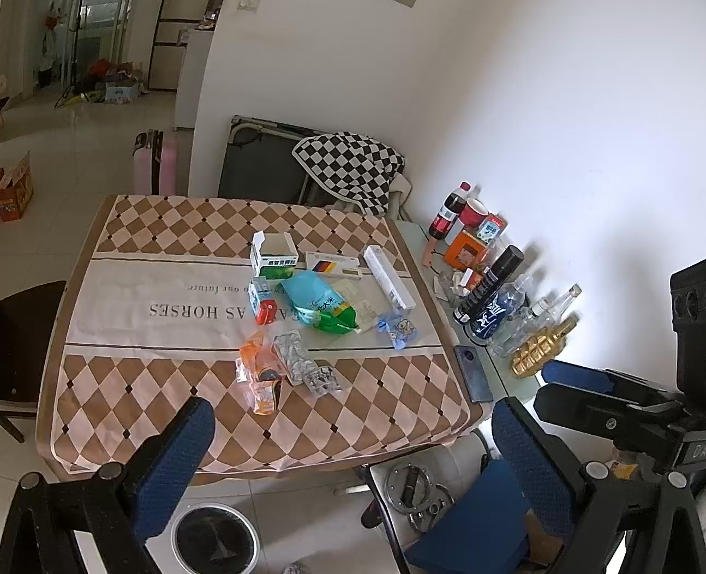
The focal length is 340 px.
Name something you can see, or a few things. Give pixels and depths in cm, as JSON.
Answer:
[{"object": "counter", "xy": [131, 384], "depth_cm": 45.8}]

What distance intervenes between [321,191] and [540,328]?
112.7cm

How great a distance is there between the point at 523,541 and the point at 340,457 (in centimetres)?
46.6

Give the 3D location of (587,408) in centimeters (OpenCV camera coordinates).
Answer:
(10.1, 5.1, 11.0)

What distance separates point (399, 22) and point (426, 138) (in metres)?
0.546

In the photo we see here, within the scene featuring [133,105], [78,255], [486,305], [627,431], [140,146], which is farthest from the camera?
[133,105]

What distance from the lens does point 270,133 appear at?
4.318 feet

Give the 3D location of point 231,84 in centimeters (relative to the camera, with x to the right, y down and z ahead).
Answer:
(-52.2, -87.5, 118.4)

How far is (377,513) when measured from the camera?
42.81 inches

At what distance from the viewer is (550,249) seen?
0.807 meters

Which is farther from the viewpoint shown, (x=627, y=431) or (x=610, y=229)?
(x=610, y=229)

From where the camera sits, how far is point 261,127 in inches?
51.23

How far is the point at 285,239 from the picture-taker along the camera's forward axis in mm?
718

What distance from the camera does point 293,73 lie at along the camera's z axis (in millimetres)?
1200

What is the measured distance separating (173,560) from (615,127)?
71.74 inches

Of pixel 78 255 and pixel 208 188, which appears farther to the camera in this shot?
pixel 208 188

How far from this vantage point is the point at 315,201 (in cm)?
157.2

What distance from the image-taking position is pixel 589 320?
2.265 ft
